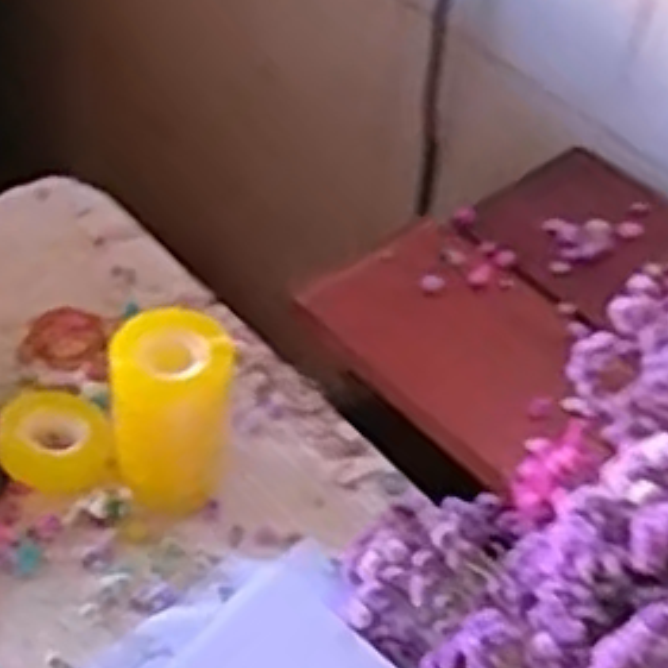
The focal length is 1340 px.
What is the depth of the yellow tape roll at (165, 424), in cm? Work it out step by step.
Endpoints: (173, 307), (173, 516)
Actual size ≈ 10.5 cm
Size in the image = 516 − 307 = 209 px
Depth = focal length × actual size ÷ size in the image = 1340 × 10.5 ÷ 209 = 67.3 cm
